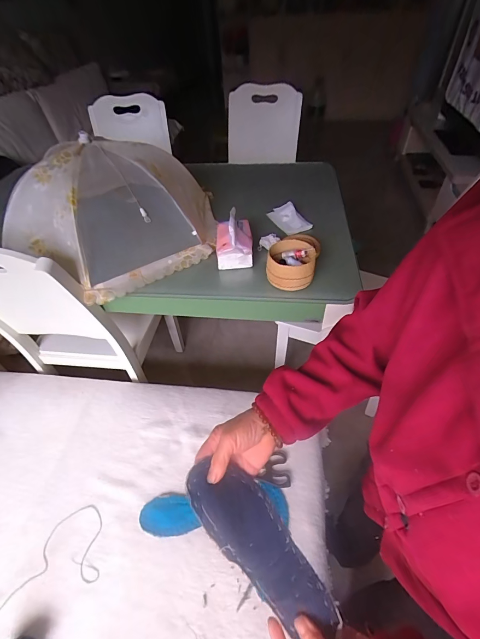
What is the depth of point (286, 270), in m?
0.722
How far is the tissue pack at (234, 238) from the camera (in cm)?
81.9
